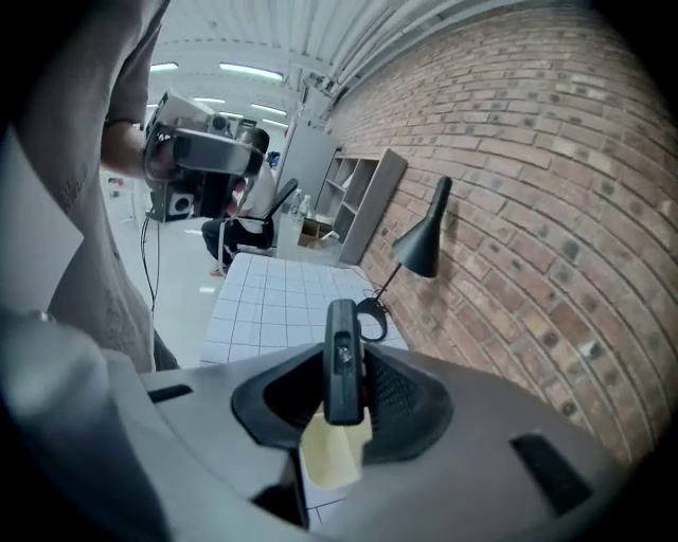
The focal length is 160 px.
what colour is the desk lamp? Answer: The desk lamp is black.
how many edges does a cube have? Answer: 12 edges
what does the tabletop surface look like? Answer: It's a white surface marked with a grid of dark lines.
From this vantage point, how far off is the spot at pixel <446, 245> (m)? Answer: 0.47 m
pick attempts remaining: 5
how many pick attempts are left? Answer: There are 5 pick attempts left.
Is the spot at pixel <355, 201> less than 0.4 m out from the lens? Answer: Nope
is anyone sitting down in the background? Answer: Yes, one person is.
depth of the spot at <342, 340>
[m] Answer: 0.08 m
